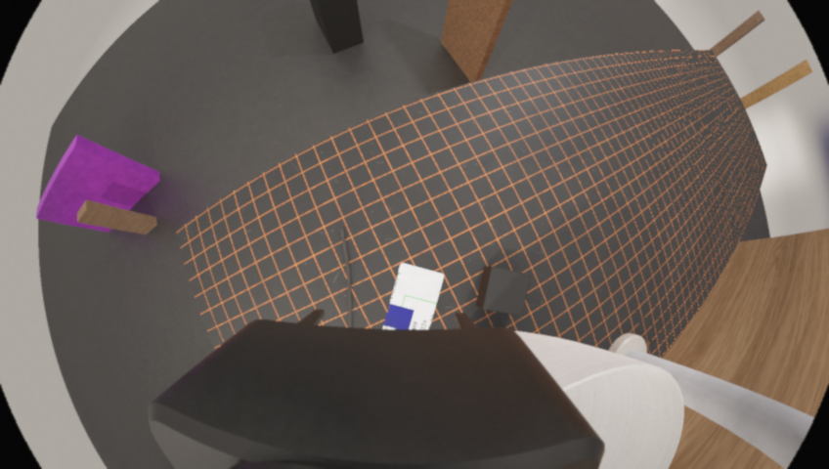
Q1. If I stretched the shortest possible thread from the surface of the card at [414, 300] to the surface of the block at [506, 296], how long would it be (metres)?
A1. Around 0.047 m

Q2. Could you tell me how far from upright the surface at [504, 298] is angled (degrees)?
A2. Around 90°

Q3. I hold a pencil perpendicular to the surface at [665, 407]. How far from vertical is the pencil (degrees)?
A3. Around 89°

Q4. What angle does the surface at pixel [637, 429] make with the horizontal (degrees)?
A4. Around 87°

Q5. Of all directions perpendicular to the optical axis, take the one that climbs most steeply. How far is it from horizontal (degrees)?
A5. Around 7°

